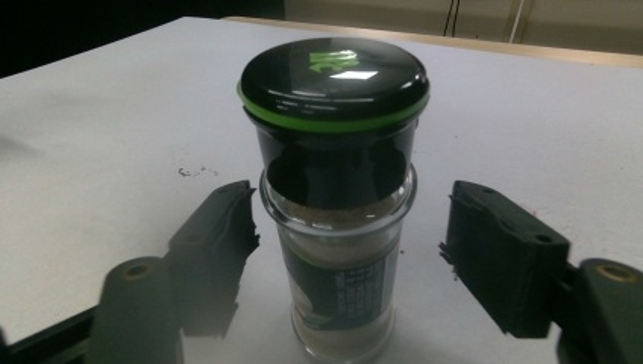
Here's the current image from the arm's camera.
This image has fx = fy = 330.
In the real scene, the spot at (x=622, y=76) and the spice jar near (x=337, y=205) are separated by thirty-six centimetres, point to point.
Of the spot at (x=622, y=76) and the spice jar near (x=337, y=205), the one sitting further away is the spot at (x=622, y=76).
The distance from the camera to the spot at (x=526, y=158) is twenty-one centimetres.
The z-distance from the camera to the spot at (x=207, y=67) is thirty-eight centimetres.
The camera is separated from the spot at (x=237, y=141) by twenty-five centimetres.
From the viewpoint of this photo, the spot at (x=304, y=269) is eight centimetres away.
